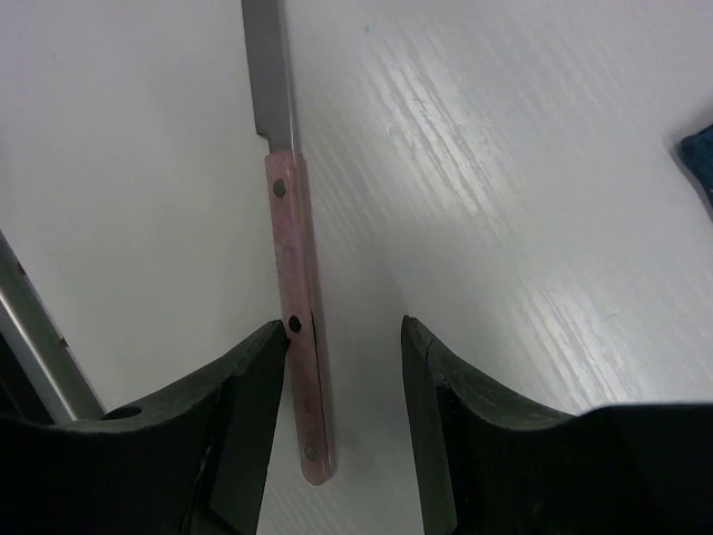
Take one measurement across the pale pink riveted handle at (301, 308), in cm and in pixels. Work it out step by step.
True size ≈ 11.4 cm
Endpoints: (284, 151), (321, 482)
Size in pixels = √((321 − 284)² + (482 − 151)²) = 333 px
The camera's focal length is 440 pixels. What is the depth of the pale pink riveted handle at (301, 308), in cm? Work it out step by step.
Distance = focal length × true size ÷ size in pixels = 440 × 11.4 ÷ 333 = 15.1 cm
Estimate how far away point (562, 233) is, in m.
0.138
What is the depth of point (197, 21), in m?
0.150
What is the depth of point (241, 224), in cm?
15.3
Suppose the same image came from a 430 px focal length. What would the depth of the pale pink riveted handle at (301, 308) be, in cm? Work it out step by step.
Distance = focal length × true size ÷ size in pixels = 430 × 11.4 ÷ 333 = 14.7 cm
